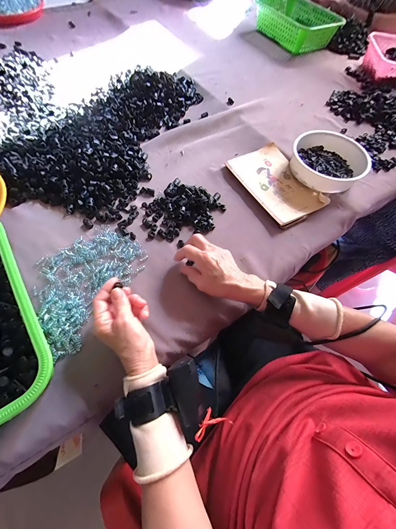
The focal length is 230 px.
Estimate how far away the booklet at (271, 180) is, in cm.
51.9
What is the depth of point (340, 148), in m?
0.504
